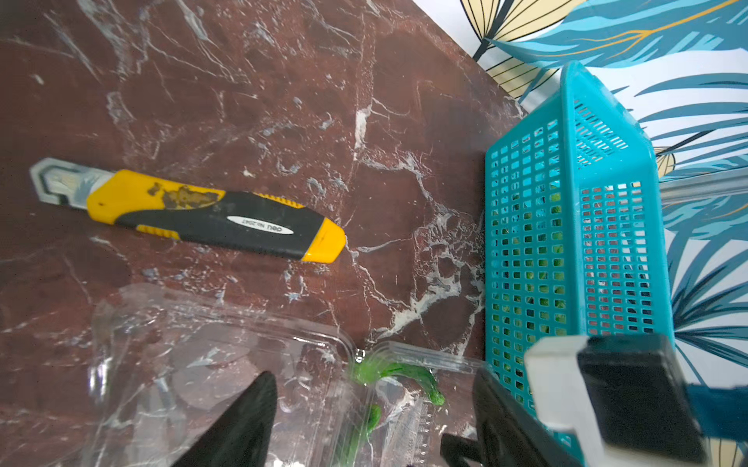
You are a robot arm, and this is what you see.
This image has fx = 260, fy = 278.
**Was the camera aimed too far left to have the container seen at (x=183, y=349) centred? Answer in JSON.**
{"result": "no"}

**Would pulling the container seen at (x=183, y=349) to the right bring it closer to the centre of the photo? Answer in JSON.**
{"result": "yes"}

